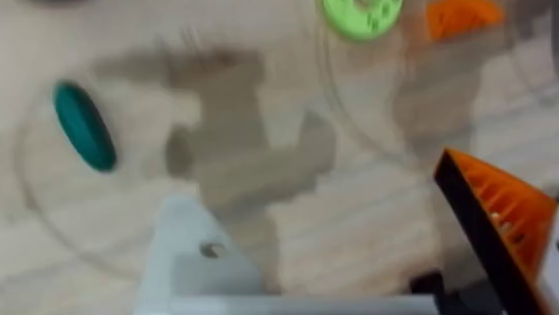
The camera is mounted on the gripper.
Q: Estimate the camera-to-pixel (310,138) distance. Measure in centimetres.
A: 45.2
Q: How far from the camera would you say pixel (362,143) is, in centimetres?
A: 47.0
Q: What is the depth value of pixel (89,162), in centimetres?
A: 35.8
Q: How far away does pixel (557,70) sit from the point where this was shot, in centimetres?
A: 55.1
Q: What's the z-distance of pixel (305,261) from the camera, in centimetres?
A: 44.6
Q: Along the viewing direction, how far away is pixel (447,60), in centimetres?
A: 50.3
